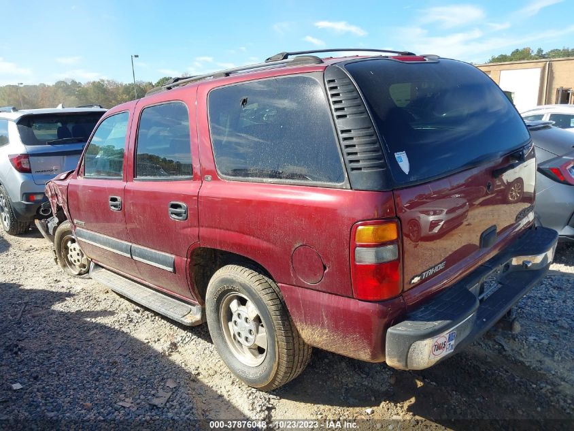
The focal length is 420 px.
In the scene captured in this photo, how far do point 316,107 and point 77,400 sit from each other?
7.94ft

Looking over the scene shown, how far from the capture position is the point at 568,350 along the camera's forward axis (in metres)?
2.97

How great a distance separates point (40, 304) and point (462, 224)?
4101mm

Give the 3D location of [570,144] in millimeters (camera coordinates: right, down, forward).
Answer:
(3142, -790, 4591)

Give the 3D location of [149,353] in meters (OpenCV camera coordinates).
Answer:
(-1.08, 1.09, 3.27)

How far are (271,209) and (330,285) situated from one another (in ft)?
1.73

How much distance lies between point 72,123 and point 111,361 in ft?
15.9

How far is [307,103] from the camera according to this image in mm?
2230

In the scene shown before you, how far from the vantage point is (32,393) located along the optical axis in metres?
2.81

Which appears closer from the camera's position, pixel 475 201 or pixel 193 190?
pixel 475 201

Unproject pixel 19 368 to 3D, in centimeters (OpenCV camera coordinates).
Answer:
(-201, 114, 312)

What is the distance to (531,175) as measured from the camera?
9.67 feet

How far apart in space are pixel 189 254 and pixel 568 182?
394 centimetres

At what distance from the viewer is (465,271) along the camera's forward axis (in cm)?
243

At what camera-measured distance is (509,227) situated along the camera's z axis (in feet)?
9.26

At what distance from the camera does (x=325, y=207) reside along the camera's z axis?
2051 millimetres

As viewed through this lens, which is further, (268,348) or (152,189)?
(152,189)

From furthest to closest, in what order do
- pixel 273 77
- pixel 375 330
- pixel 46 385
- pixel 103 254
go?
1. pixel 103 254
2. pixel 46 385
3. pixel 273 77
4. pixel 375 330

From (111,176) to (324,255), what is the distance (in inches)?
96.7

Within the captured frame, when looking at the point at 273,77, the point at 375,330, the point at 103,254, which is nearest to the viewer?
the point at 375,330

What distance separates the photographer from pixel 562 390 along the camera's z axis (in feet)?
8.53

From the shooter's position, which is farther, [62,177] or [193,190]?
[62,177]

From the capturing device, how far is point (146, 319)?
3.88 metres
